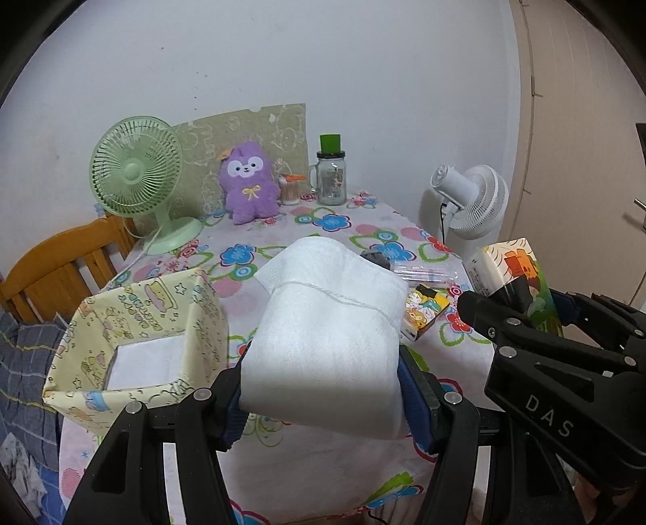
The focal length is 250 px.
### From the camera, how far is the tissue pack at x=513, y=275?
About 104 mm

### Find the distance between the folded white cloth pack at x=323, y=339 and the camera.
About 94 mm

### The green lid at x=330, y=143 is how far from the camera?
About 546 mm

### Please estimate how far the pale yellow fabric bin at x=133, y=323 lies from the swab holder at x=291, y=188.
About 513 mm

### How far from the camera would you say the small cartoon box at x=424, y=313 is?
About 284 mm

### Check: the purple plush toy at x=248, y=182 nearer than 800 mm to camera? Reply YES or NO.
YES

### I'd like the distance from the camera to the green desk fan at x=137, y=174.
About 344 mm

